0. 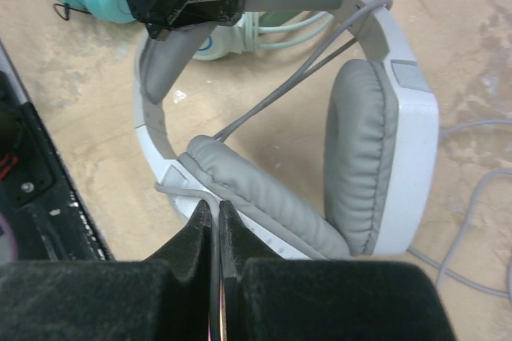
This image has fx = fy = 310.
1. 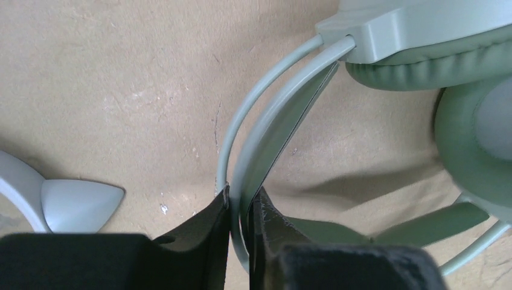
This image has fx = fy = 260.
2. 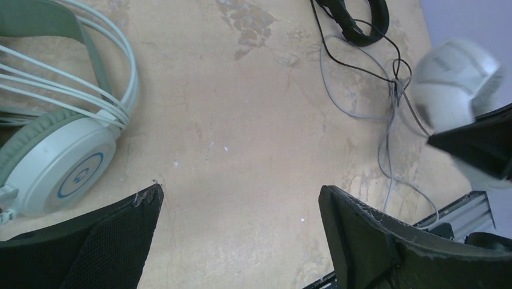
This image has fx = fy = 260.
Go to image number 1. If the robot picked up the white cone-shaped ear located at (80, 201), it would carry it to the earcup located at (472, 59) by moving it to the right in the frame.
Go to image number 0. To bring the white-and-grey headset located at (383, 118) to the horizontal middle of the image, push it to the left.
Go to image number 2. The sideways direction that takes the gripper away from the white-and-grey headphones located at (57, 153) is right.
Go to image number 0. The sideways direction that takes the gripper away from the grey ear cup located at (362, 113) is left.
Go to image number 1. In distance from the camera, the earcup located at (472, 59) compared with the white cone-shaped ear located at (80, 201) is closer.
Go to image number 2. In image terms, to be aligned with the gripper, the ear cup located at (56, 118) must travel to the right.
